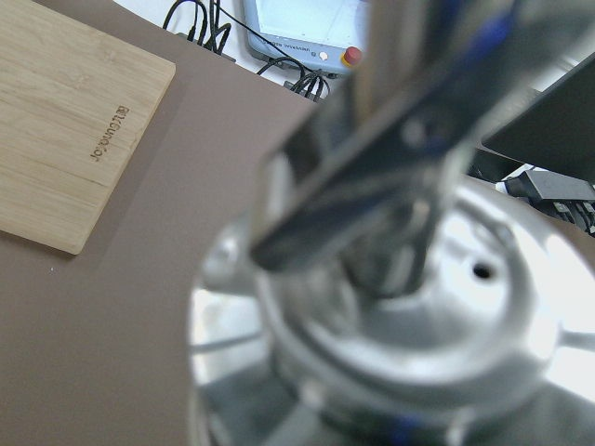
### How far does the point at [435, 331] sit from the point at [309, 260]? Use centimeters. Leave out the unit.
4.8

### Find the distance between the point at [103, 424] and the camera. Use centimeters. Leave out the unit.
32.4

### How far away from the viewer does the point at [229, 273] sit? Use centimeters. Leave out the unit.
17.4

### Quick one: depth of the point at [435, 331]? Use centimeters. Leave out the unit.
14.2

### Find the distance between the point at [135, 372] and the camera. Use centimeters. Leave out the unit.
34.6

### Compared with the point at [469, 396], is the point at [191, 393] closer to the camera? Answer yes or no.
no

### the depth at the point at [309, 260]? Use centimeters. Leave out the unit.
14.3

